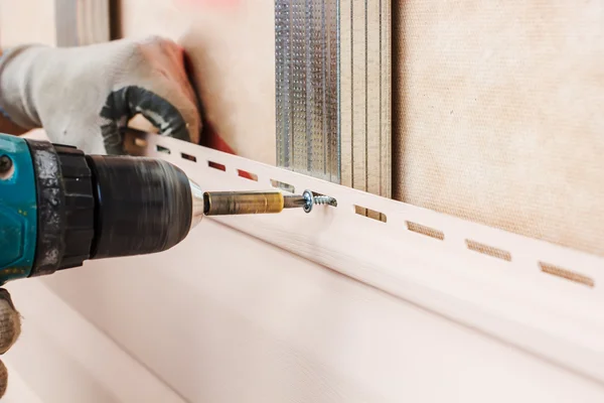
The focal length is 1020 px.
Kindly provide the distance between the spot at pixel x=375, y=333 and the slot hole in panel at pixel x=567, y=274. [centimetres] Roughly is fine. Don't use digits.
=> nine centimetres
in the picture how much farther away the spot at pixel x=216, y=41 is than the black drill chuck at pixel x=106, y=207
[centimetres] Roughly is fine. Don't use digits.
=> eighteen centimetres
Distance from the spot at pixel x=416, y=256 to the black drill chuck at pixel x=106, y=207, in centimetres? Roughly is fine. Don't use digits.
=> thirteen centimetres
From this vantage point, how far off is the slot hole in panel at pixel x=567, y=274, in centimetres? Roughly is fine. Don't use digits.
=> thirty-nine centimetres
So how far away from us is the spot at pixel x=490, y=313 in this picture, in centimetres? Roughly is fine. Don't use digits.
=> thirty-eight centimetres
